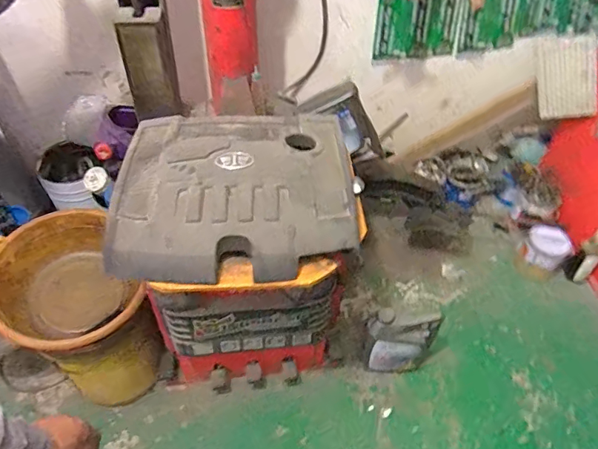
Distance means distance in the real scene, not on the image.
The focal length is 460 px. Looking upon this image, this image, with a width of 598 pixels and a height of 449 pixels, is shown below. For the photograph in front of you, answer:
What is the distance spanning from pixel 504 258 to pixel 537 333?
0.309 metres

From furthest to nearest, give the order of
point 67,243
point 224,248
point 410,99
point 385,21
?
point 410,99 > point 385,21 > point 67,243 > point 224,248

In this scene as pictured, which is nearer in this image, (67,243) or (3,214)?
(67,243)

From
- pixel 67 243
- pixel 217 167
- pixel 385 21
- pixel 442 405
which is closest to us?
pixel 217 167

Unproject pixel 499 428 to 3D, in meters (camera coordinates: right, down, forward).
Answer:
(0.629, 0.640, 1.441)

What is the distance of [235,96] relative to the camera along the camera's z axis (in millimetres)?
1489

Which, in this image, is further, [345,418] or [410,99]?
[410,99]

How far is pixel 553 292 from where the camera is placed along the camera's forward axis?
5.517 ft

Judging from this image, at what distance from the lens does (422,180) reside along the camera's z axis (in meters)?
1.844

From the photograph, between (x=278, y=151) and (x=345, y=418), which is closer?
(x=278, y=151)

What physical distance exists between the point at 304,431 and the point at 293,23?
1.434 m

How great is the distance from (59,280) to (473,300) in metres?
1.421

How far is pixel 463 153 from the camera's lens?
2.068 metres

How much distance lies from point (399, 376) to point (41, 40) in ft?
5.766

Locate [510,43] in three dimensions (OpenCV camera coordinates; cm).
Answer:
(82.9, -71.0, 180.6)

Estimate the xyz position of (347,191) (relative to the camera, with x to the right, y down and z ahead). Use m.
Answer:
(0.108, -0.073, 1.025)

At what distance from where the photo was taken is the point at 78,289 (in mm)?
1324

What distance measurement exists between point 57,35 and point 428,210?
1.536 metres

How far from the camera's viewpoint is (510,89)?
1807 mm

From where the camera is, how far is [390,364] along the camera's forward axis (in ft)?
4.848

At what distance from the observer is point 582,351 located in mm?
1563

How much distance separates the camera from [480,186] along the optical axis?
1.994 metres

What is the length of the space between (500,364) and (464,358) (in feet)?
0.376
